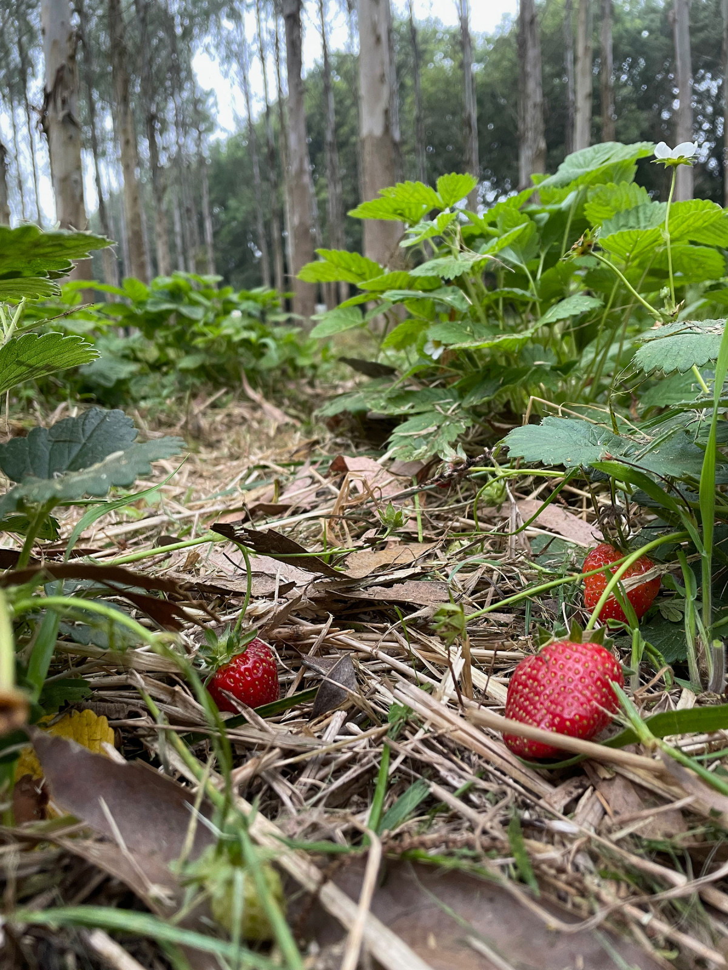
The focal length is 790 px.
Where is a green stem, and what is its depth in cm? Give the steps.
Position in the image: (572, 577)
Opposite edges: (468, 618), (685, 535)
Apparent size = √((685 − 468)² + (618 − 535)²) = 232 px
True size ≈ 7.8 cm
Distance from the camera = focal length × true size ÷ apparent size = 790 × 7.8 ÷ 232 = 26.6 cm
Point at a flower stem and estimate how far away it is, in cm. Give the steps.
Position in the image: (667, 235)
Opposite edges: (671, 308), (674, 167)
Apparent size = √((674 − 671)² + (308 − 167)²) = 141 px
True size ≈ 5.9 cm
Distance from the camera = focal length × true size ÷ apparent size = 790 × 5.9 ÷ 141 = 33.1 cm
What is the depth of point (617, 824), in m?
0.216
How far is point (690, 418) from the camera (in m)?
0.276
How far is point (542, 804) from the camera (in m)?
0.220
